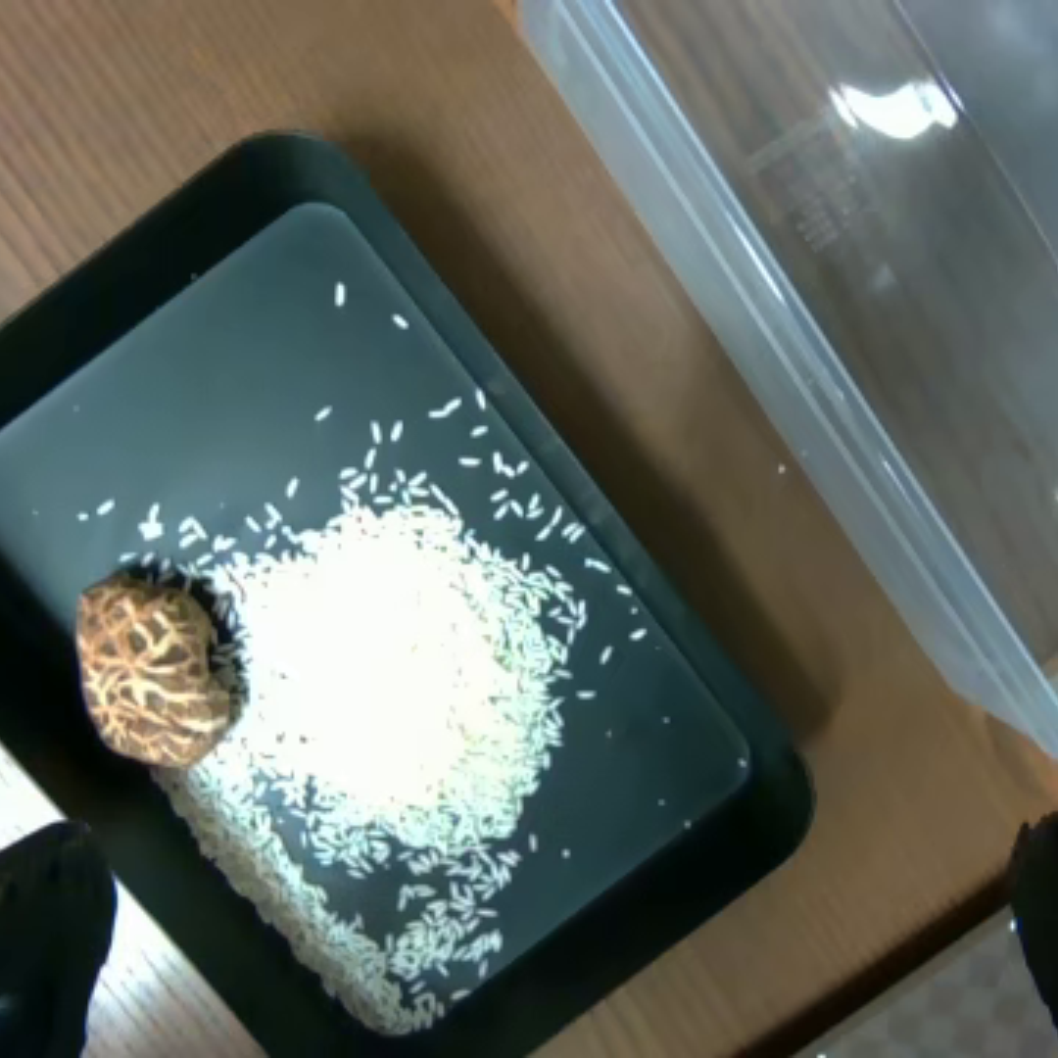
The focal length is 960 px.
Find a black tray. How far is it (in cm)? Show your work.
Pixel: (130, 398)
Edges: (47, 294), (590, 1000)
Apparent size = √((590 - 47)² + (1000 - 294)²) = 891 px
Actual size ≈ 28.4 cm
Depth = focal length · actual size / apparent size = 960 · 28.4 / 891 = 30.6 cm
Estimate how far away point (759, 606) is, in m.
0.335
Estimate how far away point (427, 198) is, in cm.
31.7
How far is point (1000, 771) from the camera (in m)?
0.345
